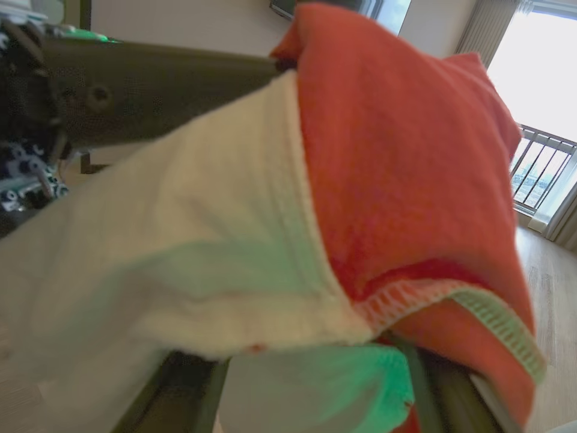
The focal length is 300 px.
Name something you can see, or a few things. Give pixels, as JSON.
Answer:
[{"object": "garment", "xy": [352, 150]}]

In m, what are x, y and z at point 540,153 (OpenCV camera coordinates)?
(2.684, -0.673, 2.924)

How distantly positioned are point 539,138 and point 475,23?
55.68 inches

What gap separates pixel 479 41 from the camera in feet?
9.785

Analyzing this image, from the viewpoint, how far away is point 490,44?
9.568 ft

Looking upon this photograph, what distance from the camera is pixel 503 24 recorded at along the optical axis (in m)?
2.814

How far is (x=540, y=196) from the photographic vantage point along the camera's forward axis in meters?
2.958

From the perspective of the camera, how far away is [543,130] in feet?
9.438

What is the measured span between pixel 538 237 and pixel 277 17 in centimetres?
310.1

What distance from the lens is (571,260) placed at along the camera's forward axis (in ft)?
7.601

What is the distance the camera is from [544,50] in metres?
2.769

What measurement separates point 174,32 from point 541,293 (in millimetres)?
2282

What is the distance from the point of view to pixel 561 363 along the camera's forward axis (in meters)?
0.999

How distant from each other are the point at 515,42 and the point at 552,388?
3550mm

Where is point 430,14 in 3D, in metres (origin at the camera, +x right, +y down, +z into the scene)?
(1.276, -1.827, 2.557)
